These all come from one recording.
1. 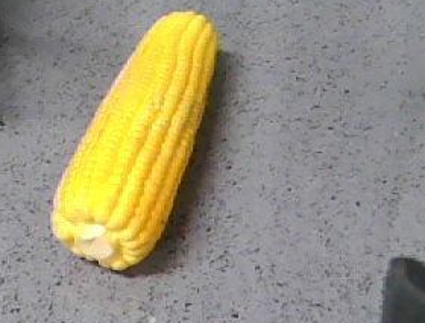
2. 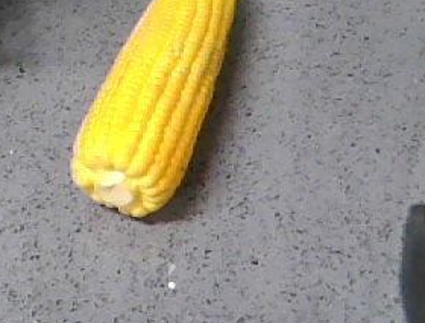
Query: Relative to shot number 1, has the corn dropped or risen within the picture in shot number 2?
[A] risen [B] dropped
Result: A
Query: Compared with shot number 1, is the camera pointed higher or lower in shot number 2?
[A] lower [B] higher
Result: A
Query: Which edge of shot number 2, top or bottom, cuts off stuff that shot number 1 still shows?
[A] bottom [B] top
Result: B
